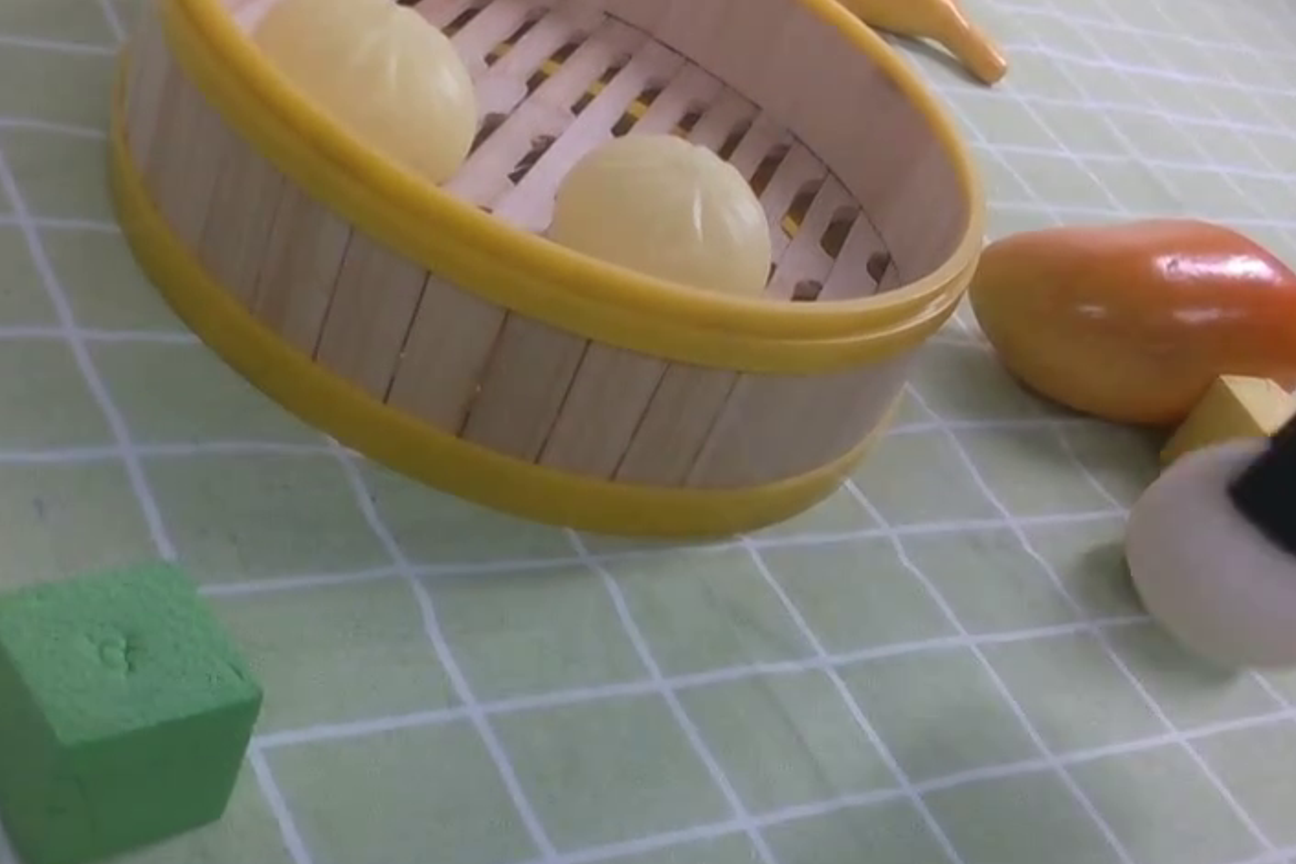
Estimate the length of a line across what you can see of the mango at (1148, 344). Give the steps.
Real size ≈ 6.3 cm
Endpoints: (1139, 222), (1154, 425)
Apparent size = sqrt((1154 - 1139)^2 + (425 - 222)^2) = 204 px
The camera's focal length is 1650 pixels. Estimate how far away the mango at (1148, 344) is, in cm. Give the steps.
Depth = focal length * real size / apparent size = 1650 * 6.3 / 204 = 51.0 cm
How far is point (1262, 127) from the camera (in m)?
0.905
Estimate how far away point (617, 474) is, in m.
0.392
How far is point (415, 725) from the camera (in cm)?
34.7
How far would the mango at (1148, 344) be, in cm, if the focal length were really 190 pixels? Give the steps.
Depth = focal length * real size / apparent size = 190 * 6.3 / 204 = 5.9 cm
